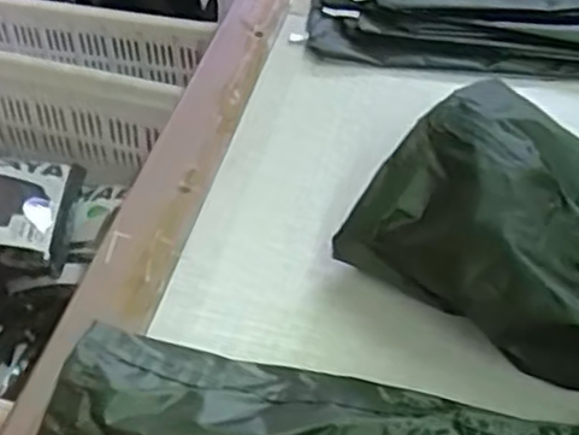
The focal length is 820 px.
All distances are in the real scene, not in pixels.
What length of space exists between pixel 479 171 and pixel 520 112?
0.061 meters

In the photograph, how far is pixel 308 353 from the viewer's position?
44.6 centimetres

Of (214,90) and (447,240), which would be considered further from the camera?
(214,90)

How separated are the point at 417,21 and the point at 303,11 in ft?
0.317

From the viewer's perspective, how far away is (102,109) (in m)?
1.318

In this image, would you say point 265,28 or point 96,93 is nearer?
point 265,28

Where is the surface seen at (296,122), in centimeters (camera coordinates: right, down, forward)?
(0.5, -6.8, 57.9)

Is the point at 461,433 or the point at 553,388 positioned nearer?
the point at 461,433

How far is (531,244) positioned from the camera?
405 millimetres

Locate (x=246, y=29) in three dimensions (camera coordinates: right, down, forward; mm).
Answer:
(-35, -153, 660)

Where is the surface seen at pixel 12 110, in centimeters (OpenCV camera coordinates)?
(-46.2, -17.9, 136.6)

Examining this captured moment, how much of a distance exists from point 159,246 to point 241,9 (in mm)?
272

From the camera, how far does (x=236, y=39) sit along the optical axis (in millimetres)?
654

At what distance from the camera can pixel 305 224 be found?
1.677ft

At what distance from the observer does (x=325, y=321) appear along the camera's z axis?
462mm

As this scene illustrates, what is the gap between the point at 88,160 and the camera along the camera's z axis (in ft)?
4.537

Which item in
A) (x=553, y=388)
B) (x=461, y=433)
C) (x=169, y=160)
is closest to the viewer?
(x=461, y=433)

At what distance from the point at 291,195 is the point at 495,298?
0.172 meters

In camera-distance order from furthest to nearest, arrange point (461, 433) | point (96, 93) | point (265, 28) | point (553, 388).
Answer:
1. point (96, 93)
2. point (265, 28)
3. point (553, 388)
4. point (461, 433)

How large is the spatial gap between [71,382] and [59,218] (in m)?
0.894

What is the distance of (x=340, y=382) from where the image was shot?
0.421 metres

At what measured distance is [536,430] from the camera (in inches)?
15.87

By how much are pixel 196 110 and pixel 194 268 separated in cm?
14.8
